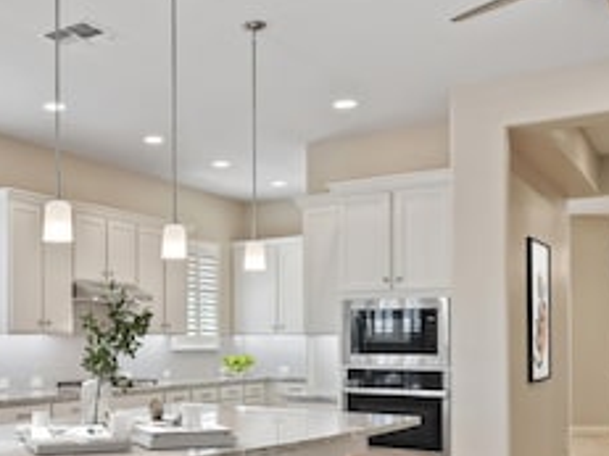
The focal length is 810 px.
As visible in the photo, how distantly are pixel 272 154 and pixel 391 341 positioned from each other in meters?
2.18

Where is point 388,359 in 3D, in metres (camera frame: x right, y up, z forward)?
(0.57, -0.95, 6.02)

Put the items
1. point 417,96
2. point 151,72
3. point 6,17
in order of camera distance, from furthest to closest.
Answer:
point 417,96 → point 151,72 → point 6,17

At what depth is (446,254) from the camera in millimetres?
6006

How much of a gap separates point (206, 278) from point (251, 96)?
10.8 ft

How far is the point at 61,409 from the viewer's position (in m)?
5.62

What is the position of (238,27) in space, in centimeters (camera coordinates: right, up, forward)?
(-37, 104, 446)

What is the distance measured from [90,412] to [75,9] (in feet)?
6.58

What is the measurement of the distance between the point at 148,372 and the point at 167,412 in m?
4.06

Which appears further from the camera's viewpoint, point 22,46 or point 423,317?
point 423,317

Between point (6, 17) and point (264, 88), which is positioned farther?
point (264, 88)

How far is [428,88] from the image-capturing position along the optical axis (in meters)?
5.80

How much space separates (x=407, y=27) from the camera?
467 cm

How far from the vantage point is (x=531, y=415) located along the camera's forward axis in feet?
22.1

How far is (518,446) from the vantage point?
20.3 ft

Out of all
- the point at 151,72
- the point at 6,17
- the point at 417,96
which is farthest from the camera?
the point at 417,96

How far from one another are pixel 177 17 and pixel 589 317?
29.8ft

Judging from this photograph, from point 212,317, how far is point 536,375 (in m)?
3.21

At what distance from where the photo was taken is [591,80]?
5.45m

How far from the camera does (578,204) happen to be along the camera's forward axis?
9901 mm

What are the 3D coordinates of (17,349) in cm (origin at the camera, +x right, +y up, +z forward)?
(-225, -94, 607)

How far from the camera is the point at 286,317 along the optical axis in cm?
860

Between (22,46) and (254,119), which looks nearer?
(22,46)
